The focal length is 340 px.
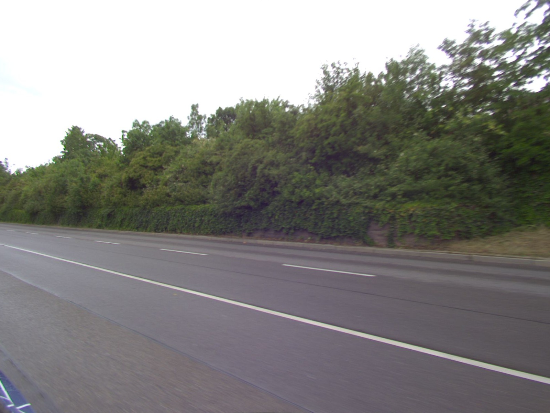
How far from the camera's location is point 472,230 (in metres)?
10.5

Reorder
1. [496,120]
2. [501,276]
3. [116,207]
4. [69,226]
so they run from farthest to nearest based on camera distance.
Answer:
[69,226] > [116,207] > [496,120] > [501,276]

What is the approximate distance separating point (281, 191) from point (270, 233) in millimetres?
1792

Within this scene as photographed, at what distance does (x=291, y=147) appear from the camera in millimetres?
15850

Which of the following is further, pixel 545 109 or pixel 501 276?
pixel 545 109

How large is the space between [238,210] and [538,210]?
1079 cm

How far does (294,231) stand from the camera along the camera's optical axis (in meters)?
13.7

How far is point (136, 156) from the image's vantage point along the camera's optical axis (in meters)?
26.4

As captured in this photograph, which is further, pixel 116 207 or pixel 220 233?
pixel 116 207

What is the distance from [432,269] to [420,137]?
22.2 feet

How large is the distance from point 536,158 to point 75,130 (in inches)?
3175

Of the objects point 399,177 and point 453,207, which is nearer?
point 453,207

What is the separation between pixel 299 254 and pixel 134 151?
21528mm

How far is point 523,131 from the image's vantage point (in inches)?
438

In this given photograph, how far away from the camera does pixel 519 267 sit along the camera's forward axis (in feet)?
26.0

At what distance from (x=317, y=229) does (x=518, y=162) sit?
21.9 feet

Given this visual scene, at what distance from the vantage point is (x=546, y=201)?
10362 mm

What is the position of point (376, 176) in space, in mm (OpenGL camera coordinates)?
(3655, 1053, -12495)

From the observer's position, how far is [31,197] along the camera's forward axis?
35.0m

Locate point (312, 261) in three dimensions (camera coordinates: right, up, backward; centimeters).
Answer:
(104, -147, -953)

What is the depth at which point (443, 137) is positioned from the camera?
11490mm

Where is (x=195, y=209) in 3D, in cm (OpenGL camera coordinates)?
(-423, -17, -1803)

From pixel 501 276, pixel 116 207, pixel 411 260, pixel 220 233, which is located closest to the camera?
pixel 501 276
